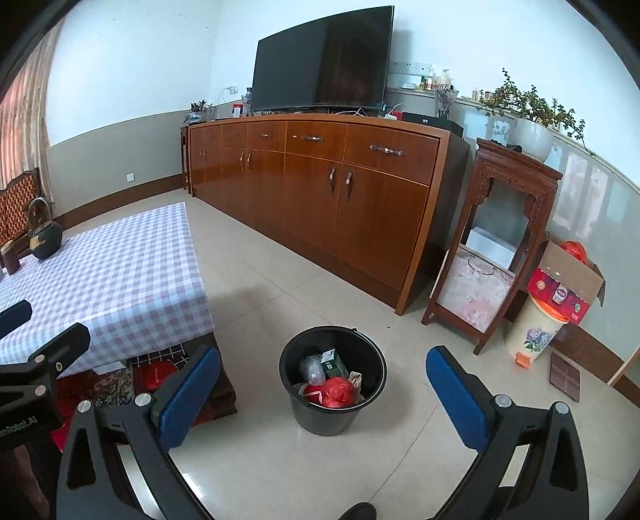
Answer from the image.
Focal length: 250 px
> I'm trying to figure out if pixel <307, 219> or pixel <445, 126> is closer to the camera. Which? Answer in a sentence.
Pixel <445, 126> is closer to the camera.
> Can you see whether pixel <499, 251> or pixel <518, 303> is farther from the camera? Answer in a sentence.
The more distant is pixel <518, 303>.
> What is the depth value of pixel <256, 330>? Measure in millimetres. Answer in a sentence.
That's 881 mm.
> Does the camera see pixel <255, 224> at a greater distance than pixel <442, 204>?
yes
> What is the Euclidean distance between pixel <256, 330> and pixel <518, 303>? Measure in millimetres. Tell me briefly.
About 1284 mm.
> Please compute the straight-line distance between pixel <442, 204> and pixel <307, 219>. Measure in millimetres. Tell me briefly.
652 mm or so.
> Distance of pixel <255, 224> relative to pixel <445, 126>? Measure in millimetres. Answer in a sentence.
I get 1255 mm.
